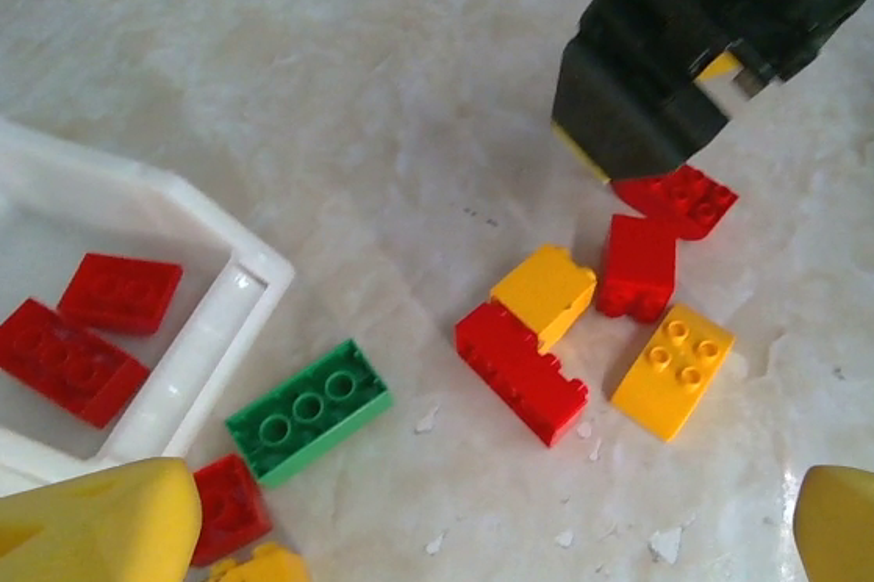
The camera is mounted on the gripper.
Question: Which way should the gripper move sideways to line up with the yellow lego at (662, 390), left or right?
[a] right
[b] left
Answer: [a]

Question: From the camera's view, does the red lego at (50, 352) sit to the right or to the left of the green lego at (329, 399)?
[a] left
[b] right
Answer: [a]

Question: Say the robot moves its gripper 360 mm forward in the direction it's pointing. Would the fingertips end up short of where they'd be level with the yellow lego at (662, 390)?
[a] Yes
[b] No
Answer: [b]

